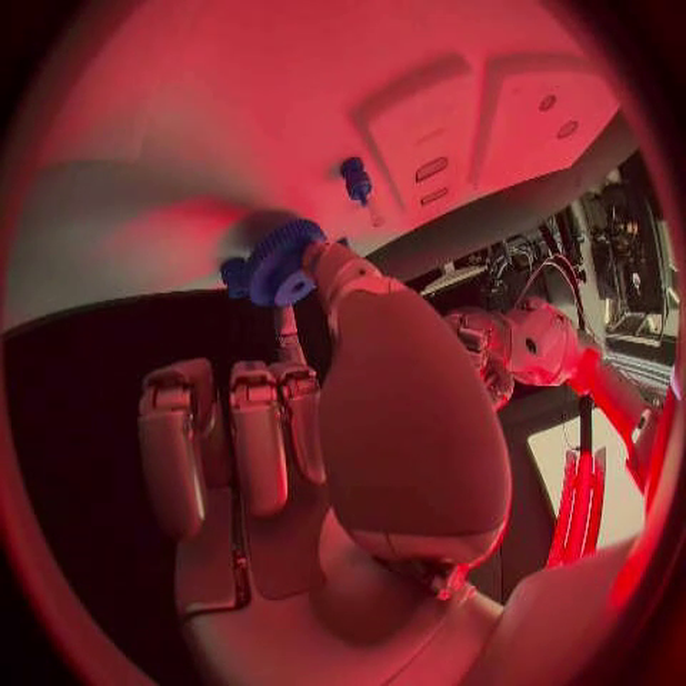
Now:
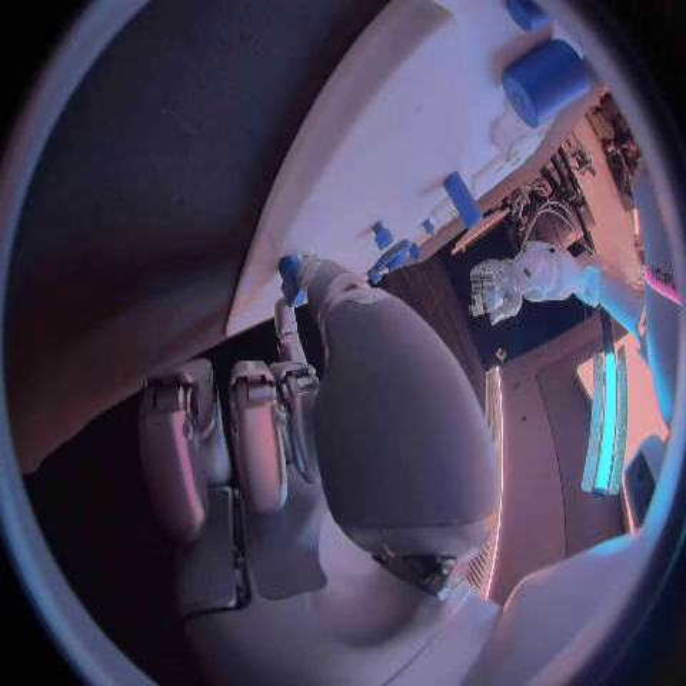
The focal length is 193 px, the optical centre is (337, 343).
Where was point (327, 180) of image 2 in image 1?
out of view
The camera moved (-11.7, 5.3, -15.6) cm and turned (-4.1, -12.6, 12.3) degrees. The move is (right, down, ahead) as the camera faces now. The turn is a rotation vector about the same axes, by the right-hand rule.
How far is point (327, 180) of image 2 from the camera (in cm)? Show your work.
Match in image 1: out of view, so can't triangulate
Estimated depth ≈ 6.7 cm
